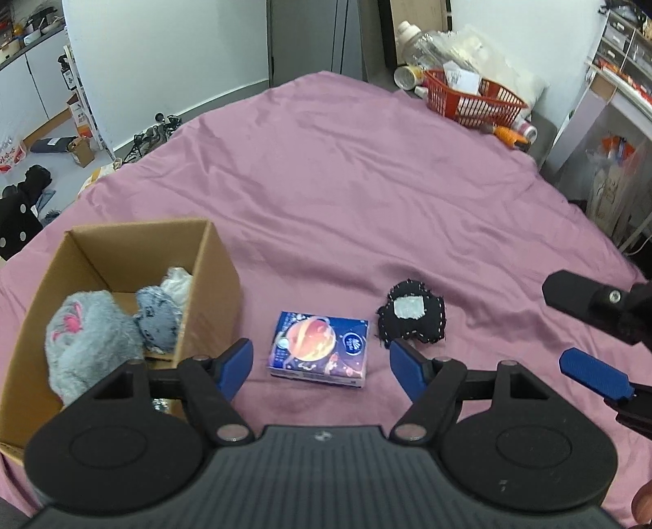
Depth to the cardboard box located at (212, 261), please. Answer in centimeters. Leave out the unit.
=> 19.7
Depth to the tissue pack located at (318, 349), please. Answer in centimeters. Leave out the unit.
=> 21.5
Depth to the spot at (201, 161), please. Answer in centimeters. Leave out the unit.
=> 36.6
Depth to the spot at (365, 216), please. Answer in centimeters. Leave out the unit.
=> 32.1
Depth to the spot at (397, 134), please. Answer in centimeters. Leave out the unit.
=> 41.3
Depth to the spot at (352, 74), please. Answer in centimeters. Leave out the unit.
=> 106.8
